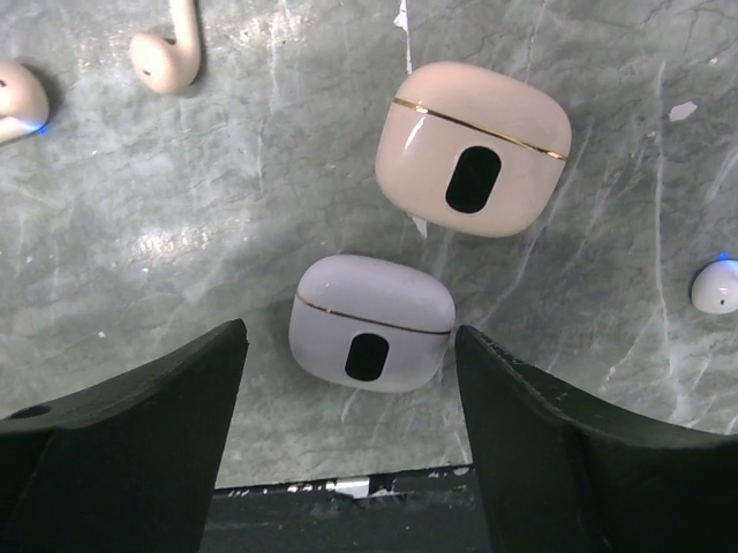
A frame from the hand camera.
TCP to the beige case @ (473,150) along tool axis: 2.4 centimetres
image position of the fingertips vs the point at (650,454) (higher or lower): higher
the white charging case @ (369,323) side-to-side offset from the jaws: right 0.7 centimetres
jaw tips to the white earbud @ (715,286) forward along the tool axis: 1.8 centimetres
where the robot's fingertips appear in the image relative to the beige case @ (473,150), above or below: below
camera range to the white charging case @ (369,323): 14.2 centimetres
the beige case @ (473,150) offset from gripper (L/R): right 3.4 centimetres
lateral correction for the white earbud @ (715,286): right 12.8 centimetres
